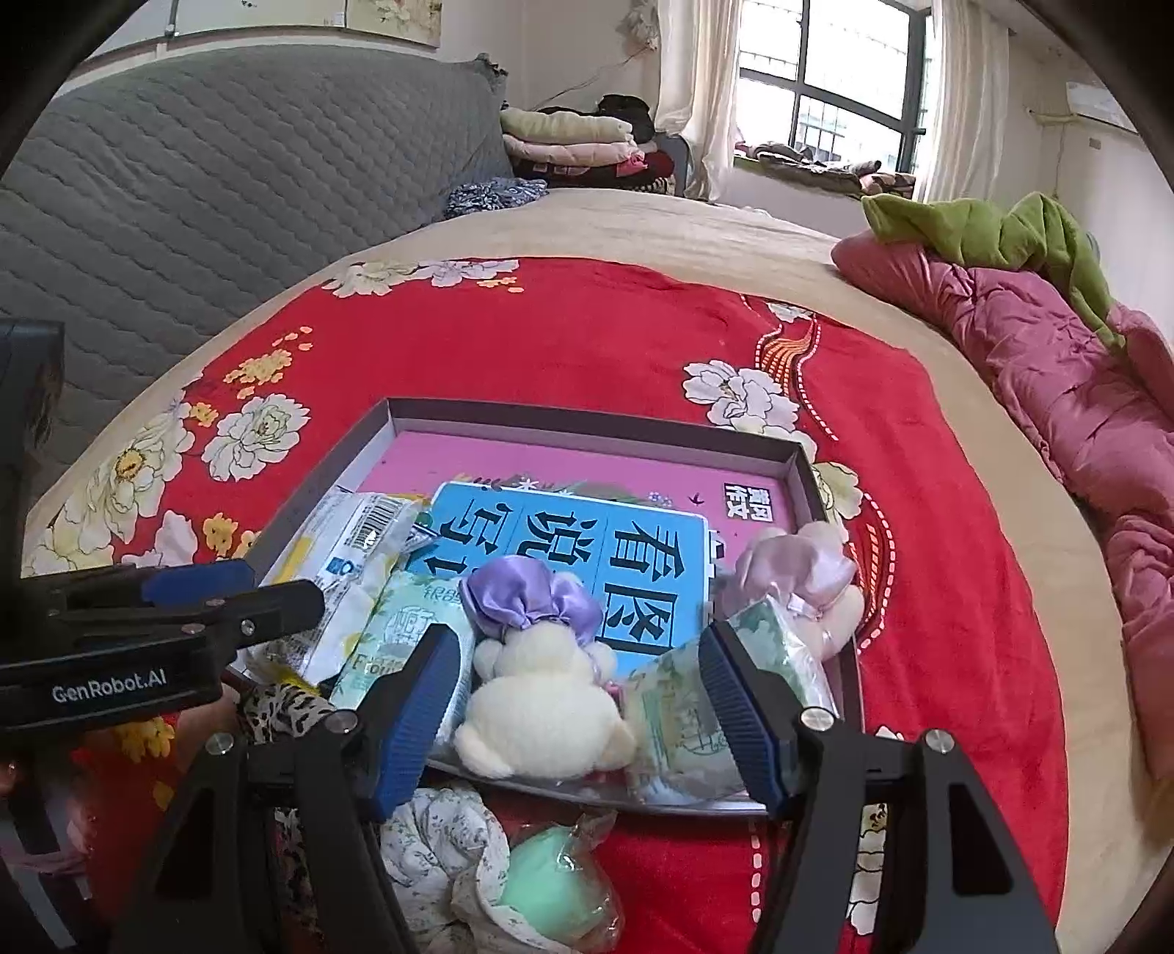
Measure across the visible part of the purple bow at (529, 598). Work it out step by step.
Physical size ~ 6.0 cm
Opposite edges: (460, 593), (598, 604)
Size in the image = sqrt((598 - 460)**2 + (604 - 593)**2) = 138 px
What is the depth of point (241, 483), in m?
0.265
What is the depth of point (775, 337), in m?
0.430
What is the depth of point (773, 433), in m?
0.329
